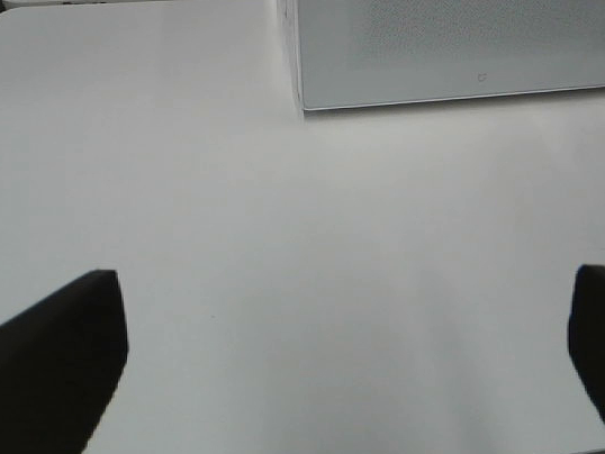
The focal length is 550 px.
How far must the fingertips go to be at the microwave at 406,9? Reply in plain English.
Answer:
The straight-line distance between the gripper tips and the microwave at 406,9 is 34.8 centimetres.
